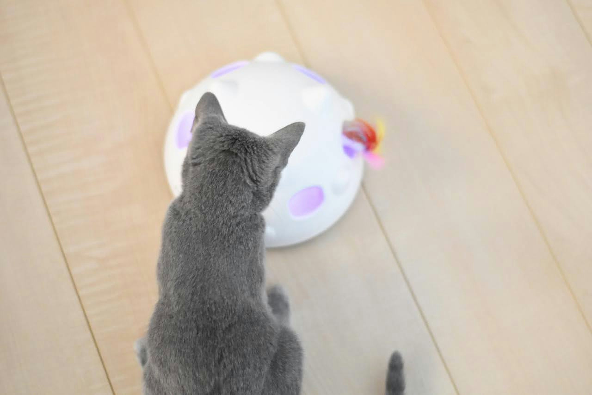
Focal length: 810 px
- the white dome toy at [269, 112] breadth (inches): 8.7
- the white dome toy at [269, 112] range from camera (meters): 0.911
